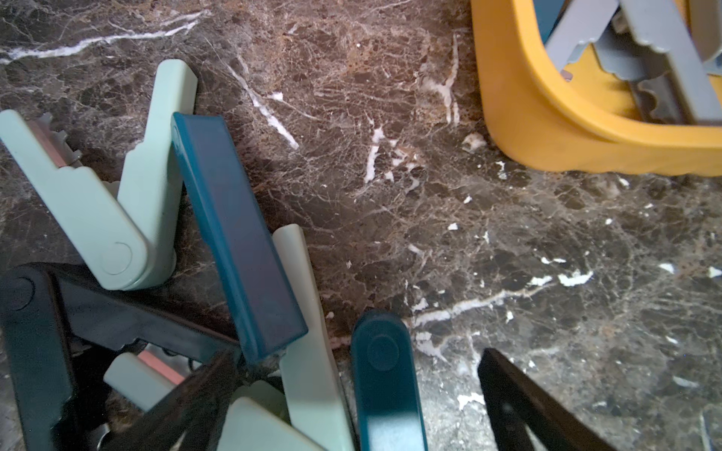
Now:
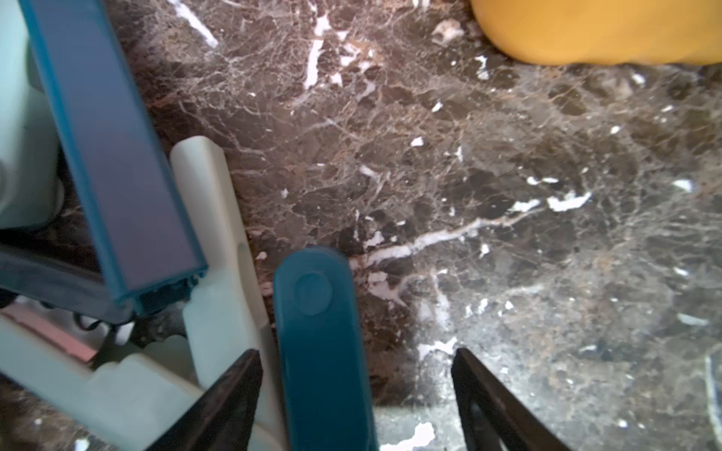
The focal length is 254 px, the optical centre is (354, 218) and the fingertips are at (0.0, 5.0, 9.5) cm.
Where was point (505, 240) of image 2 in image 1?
[525, 309]
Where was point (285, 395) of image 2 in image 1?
[360, 434]
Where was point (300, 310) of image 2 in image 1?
[373, 366]
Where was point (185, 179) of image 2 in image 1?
[283, 258]
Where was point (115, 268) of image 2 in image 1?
[255, 336]
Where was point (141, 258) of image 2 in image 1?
[271, 326]
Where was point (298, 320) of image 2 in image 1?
[371, 374]
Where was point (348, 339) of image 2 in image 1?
[411, 392]
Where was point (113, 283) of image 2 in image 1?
[254, 347]
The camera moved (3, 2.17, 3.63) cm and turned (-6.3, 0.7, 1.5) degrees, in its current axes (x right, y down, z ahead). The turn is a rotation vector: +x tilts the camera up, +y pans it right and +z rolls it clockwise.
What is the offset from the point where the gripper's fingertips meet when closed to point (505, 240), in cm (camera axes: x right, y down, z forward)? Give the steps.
In image 1: (525, 309)
Lens distortion: small, but non-square pixels can throw off triangulation
Estimated depth: about 12.4 cm
Right of the camera = (x - centre x) * depth / focal length = (505 - 354) * 12.4 / 254 = 7.4 cm
Down from the camera = (y - centre y) * depth / focal length = (240 - 218) * 12.4 / 254 = 1.1 cm
From the fingertips = (right, down, depth) - fingertips = (7.4, 1.1, 12.4) - (0.0, 5.0, 9.5) = (7.4, -3.9, 2.9) cm
Is that point where the fingertips would close? no
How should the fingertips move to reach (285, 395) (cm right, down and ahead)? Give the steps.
In image 1: (360, 434)
Lens distortion: small
Corrected for the turn = (360, 434) rotated by (6.3, -0.7, -1.5) degrees = (361, 390)
Shift in x = 361 - 285 = 76 px
Pixels from centre = 361 - 354 = 7 px
Depth = (focal length * move right - pixels from centre * move ahead) / shift = (254 * 3 - 7 * 3.63) / 76 = (762 - 25.41) / 76 = 736.59 / 76 = 9.7 cm
Right of the camera: about -2.6 cm
Down from the camera: about 6.4 cm
From the fingertips = (right, down, depth) - fingertips = (-2.6, 6.4, 9.7) - (0.0, 5.0, 9.5) = (-2.6, 1.4, 0.2) cm
Is that point where the fingertips would close? maybe
